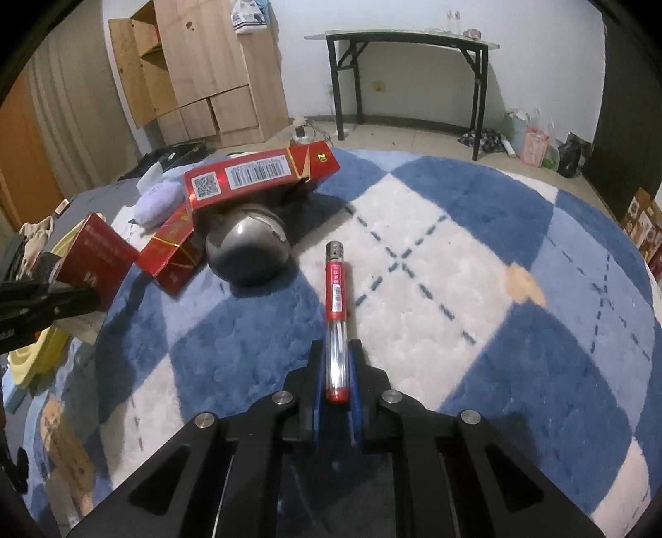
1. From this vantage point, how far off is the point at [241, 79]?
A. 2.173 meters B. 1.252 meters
B. 1.252 meters
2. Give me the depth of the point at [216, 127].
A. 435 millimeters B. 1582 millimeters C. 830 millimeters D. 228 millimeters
B. 1582 millimeters
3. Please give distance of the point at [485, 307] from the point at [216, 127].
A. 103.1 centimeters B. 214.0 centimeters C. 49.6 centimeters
B. 214.0 centimeters
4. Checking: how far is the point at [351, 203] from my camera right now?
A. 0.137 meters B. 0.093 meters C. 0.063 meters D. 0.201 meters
D. 0.201 meters
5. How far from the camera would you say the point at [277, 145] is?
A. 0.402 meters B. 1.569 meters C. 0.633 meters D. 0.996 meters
B. 1.569 meters
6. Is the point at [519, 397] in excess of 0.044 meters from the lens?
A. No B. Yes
B. Yes
